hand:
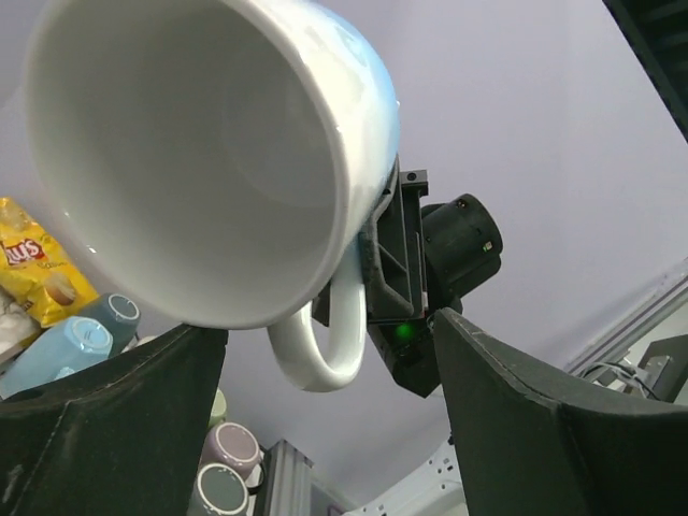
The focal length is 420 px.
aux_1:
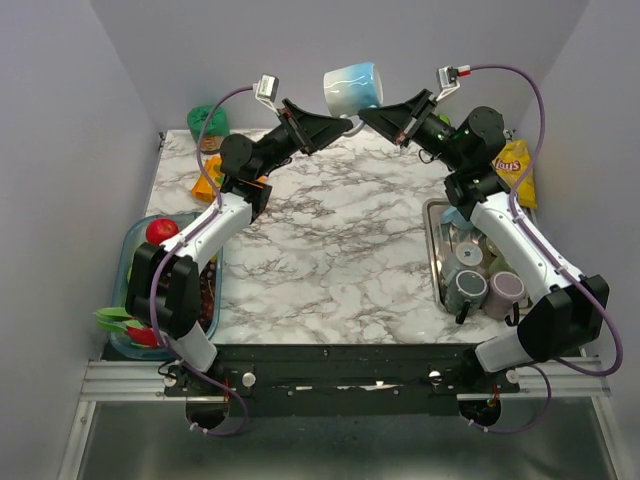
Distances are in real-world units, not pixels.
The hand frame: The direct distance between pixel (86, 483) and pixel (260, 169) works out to 10.9 centimetres.
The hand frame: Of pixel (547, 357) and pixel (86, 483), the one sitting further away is pixel (547, 357).
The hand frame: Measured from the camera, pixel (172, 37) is 11.9 centimetres away.
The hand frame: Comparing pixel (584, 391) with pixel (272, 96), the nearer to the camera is pixel (584, 391).
